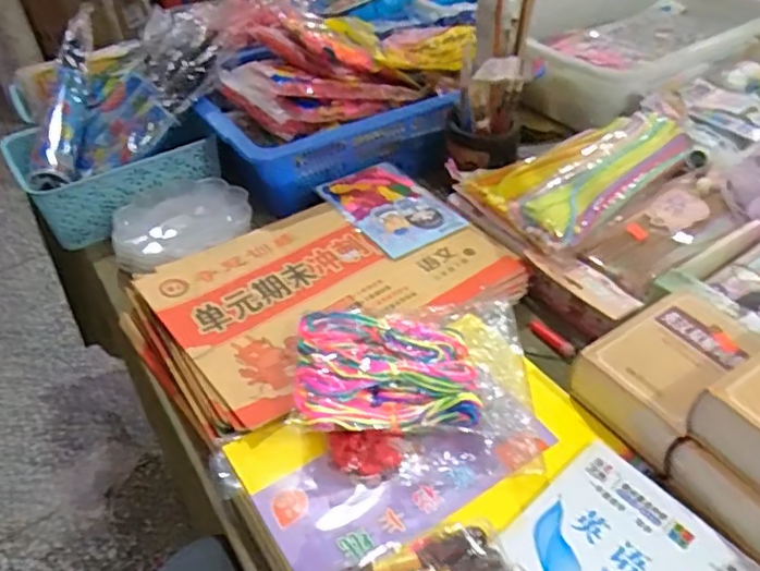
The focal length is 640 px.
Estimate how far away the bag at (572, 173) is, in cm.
83.5
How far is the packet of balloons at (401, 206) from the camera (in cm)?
84.4
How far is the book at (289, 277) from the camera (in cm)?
73.5
